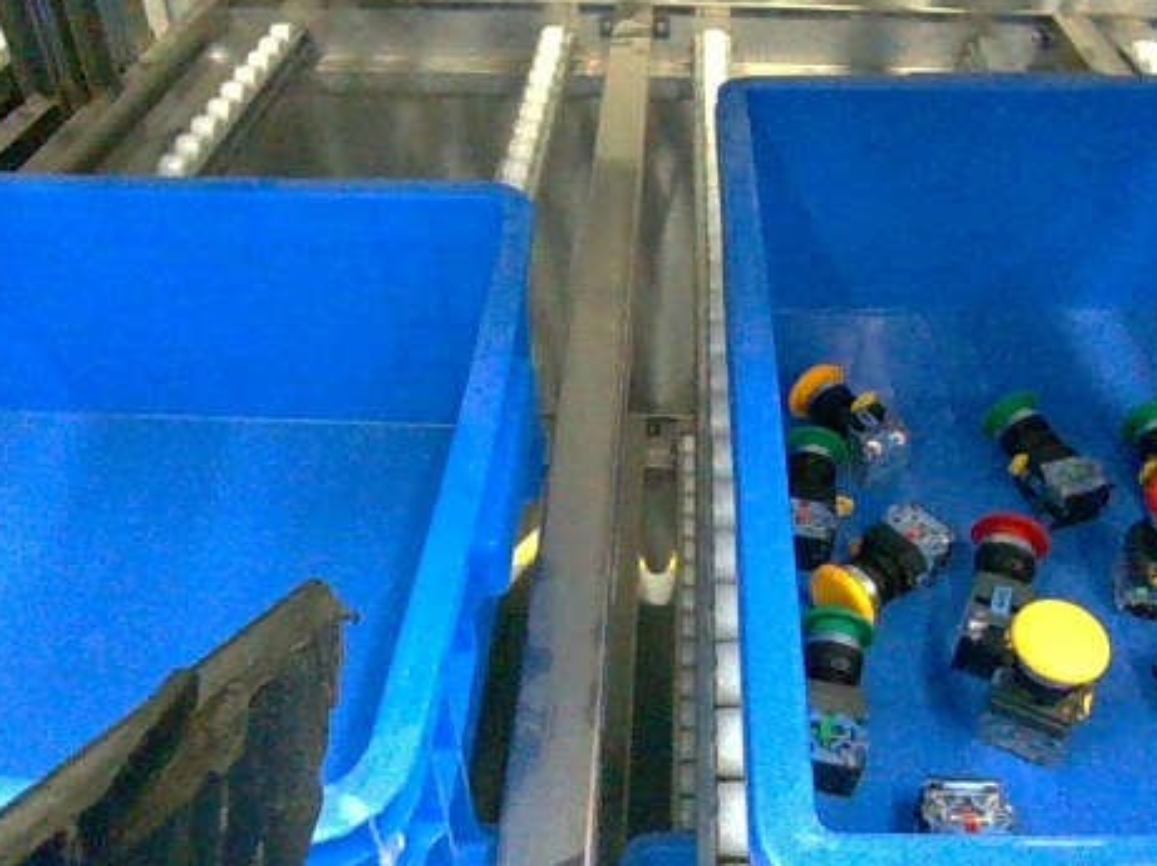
Would you mind estimating how wide the yellow button located at x=1060, y=641 is? Answer in a sentence.
=> In reality, the yellow button located at x=1060, y=641 is 4.1 centimeters wide.
Estimate depth: the yellow button located at x=1060, y=641. Answer in a sentence.
=> Relative to the camera, the yellow button located at x=1060, y=641 sits at a depth of 42.0 centimeters.
